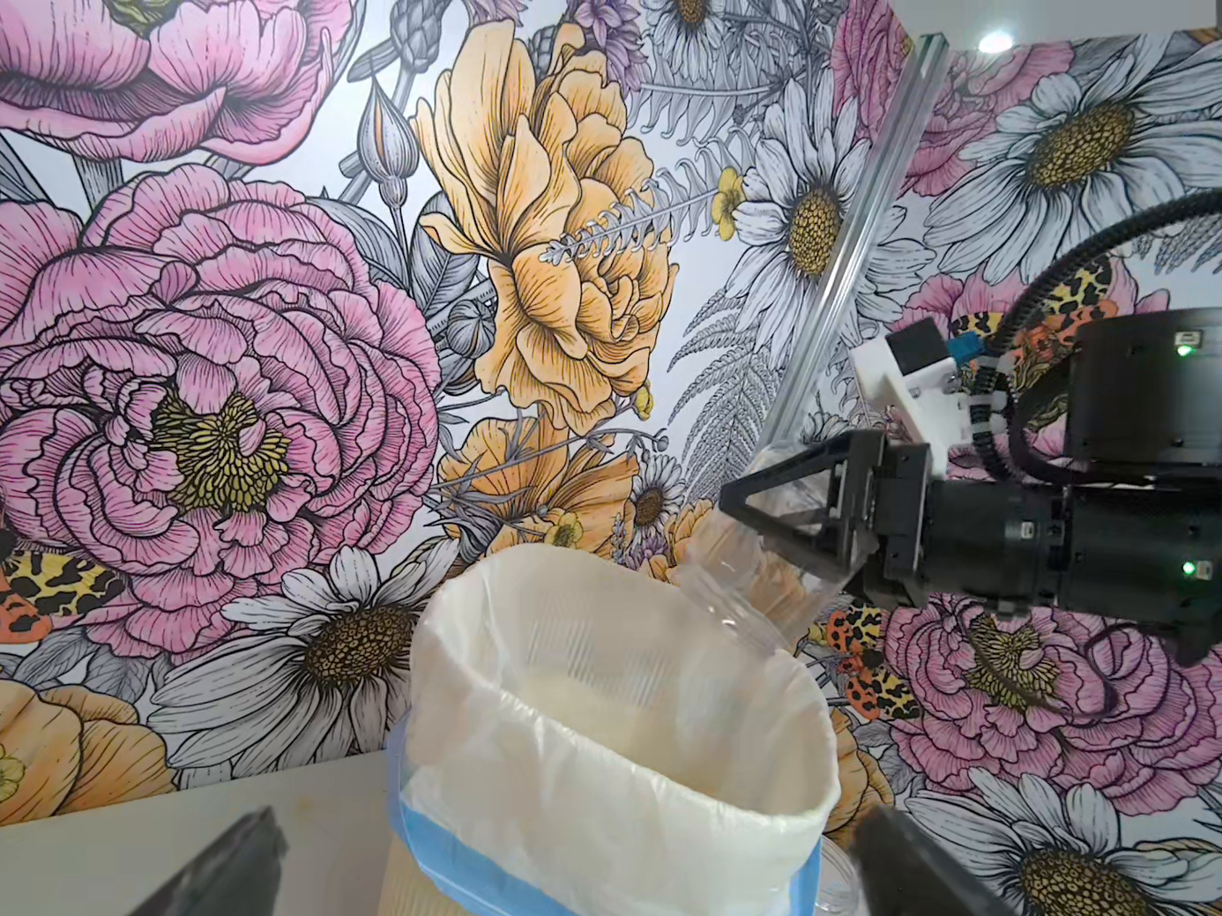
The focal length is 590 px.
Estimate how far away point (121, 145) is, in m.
0.35
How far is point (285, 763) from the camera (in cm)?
59.3
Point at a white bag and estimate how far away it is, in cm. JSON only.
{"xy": [644, 821], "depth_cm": 26.3}
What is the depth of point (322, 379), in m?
0.48
